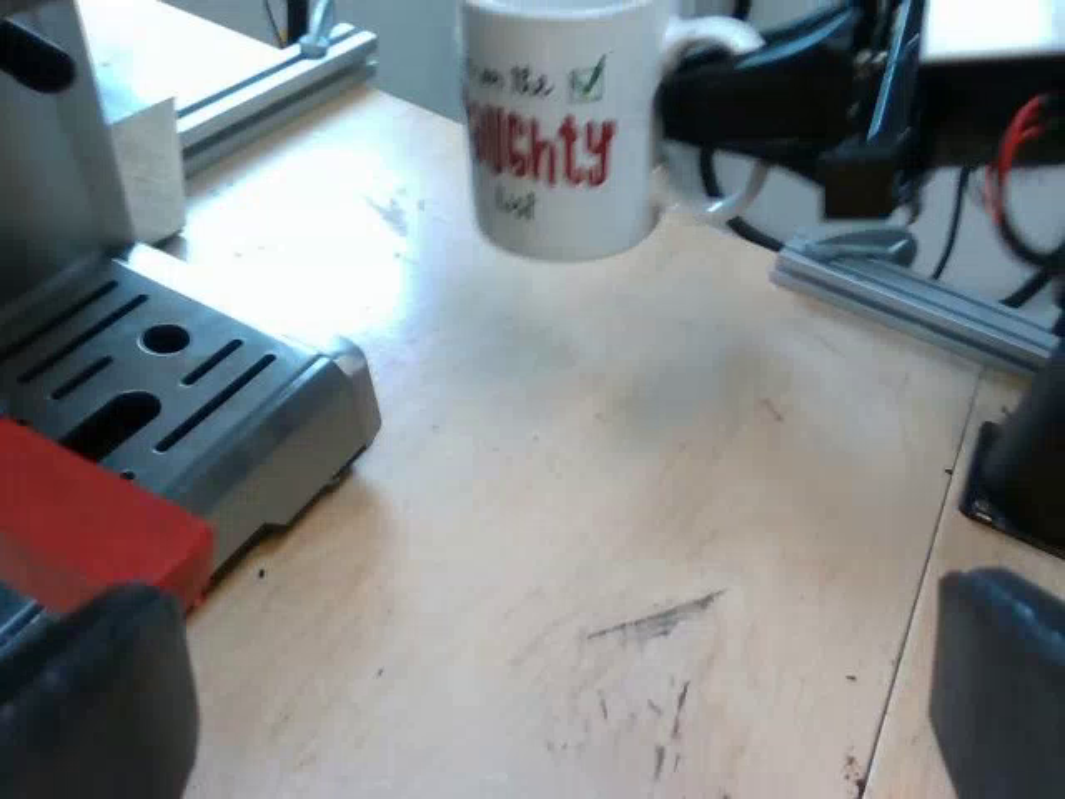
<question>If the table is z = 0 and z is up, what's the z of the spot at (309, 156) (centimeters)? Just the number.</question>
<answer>0.0</answer>
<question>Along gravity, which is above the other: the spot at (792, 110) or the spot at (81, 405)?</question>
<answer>spot at (792, 110)</answer>
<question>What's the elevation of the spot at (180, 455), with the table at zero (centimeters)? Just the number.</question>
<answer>5.6</answer>
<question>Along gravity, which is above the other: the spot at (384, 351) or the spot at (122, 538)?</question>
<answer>spot at (122, 538)</answer>
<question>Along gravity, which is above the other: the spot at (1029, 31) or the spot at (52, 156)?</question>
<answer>spot at (1029, 31)</answer>
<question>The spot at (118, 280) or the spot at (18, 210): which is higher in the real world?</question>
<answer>spot at (18, 210)</answer>
